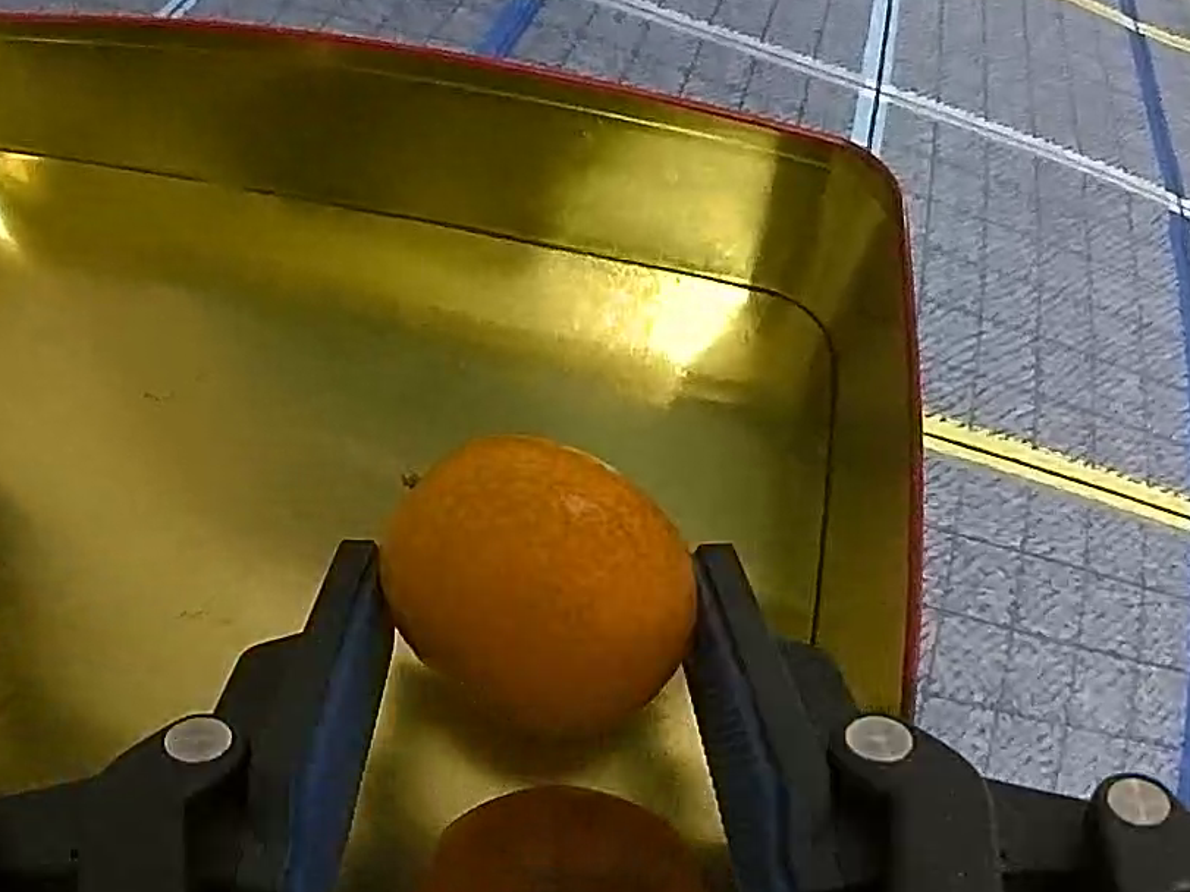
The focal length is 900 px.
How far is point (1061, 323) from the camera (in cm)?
19.6
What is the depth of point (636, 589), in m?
0.102
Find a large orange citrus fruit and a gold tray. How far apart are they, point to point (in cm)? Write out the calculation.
Large orange citrus fruit: at (534, 575), depth ~ 10.1 cm
Gold tray: at (175, 291), depth ~ 18.9 cm
Offset across the image ~ 8.8 cm
Depth offset = 18.9 - 10.1 = 8.8 cm
Distance = sqrt(offset across the image**2 + depth offset**2) = sqrt(8.8**2 + 8.8**2) = 12.4 cm
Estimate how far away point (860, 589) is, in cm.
12.7
